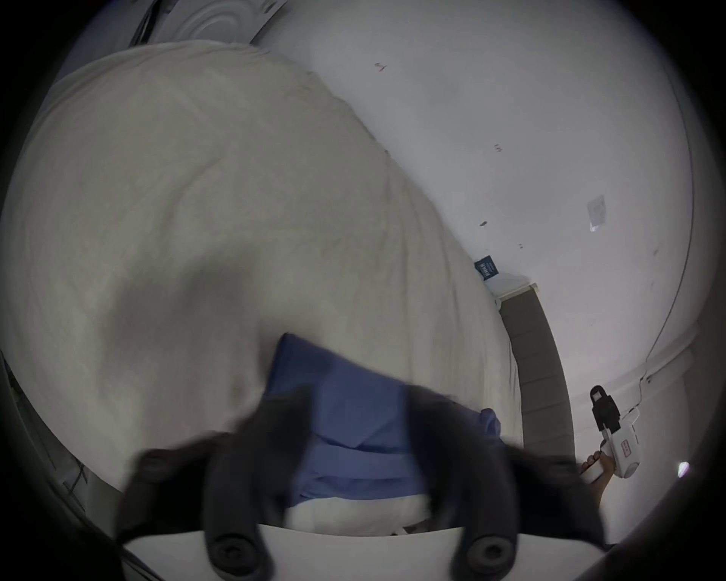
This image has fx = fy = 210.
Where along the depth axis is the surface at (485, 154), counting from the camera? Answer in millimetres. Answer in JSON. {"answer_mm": 807}
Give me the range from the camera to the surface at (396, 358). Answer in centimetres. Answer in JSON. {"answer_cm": 28.7}
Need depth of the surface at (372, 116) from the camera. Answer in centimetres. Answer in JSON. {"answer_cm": 80.1}
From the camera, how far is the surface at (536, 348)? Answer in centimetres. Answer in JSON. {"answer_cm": 92.5}
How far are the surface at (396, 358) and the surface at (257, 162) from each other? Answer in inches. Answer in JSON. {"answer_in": 12.8}
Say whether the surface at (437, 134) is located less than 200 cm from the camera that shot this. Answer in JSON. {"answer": true}
